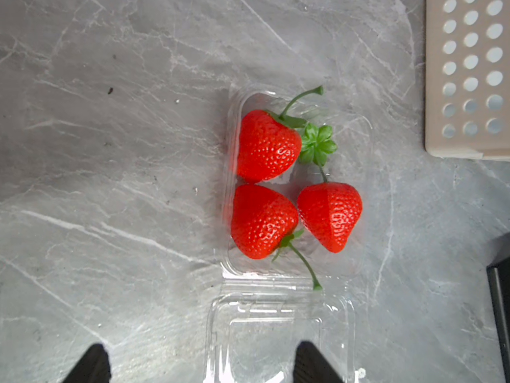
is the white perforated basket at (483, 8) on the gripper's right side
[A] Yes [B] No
[A] Yes

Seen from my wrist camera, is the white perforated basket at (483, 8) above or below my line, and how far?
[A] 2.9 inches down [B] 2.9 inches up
[B] 2.9 inches up

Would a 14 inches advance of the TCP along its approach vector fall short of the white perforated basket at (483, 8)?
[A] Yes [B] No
[B] No

